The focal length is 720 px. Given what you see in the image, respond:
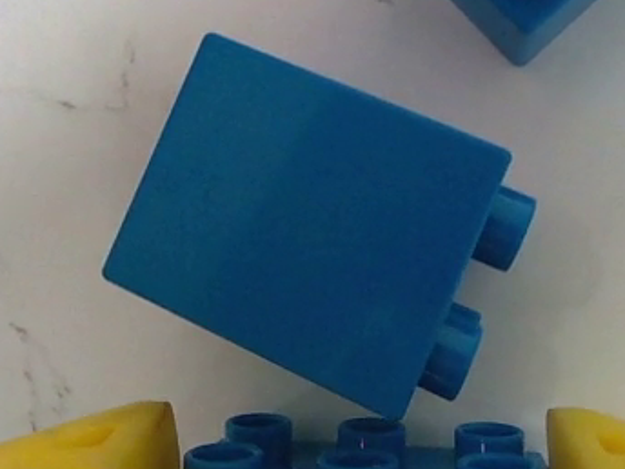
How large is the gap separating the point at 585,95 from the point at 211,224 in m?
0.06

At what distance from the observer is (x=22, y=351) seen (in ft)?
0.40

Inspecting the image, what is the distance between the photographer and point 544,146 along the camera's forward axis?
0.10 meters

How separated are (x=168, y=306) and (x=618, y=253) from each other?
0.208 ft

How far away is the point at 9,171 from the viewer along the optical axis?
0.12 meters

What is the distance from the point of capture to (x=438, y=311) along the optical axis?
7.7cm

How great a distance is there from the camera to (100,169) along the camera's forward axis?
0.393 feet

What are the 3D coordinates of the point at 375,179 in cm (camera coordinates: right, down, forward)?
(0.7, -0.6, 7.8)

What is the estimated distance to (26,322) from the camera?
122mm

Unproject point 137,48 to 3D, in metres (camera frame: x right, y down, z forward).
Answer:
(-0.029, -0.031, 0.119)

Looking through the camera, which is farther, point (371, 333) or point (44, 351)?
point (44, 351)

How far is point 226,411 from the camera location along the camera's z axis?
11.4cm

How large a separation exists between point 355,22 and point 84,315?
64mm

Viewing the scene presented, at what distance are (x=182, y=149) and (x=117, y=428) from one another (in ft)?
0.11

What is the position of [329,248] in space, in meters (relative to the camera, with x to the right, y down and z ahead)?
(0.002, 0.001, 0.079)

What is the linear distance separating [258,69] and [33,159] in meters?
0.06

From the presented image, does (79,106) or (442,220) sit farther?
(79,106)

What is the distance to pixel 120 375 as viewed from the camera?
11.8 cm

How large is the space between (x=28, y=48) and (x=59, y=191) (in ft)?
0.09

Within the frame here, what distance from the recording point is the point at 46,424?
0.12 metres
